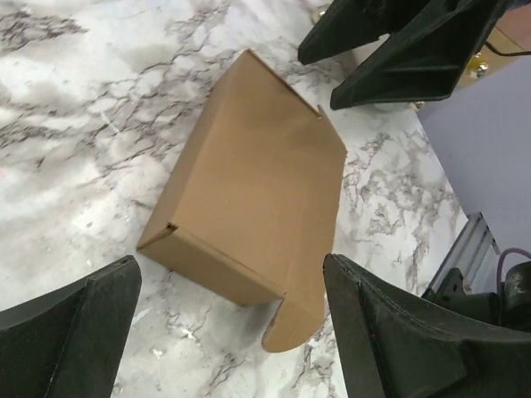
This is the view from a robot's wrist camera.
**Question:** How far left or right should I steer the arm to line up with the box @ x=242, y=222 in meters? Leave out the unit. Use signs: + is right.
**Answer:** 0.004

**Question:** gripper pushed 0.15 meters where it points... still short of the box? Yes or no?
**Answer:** No.

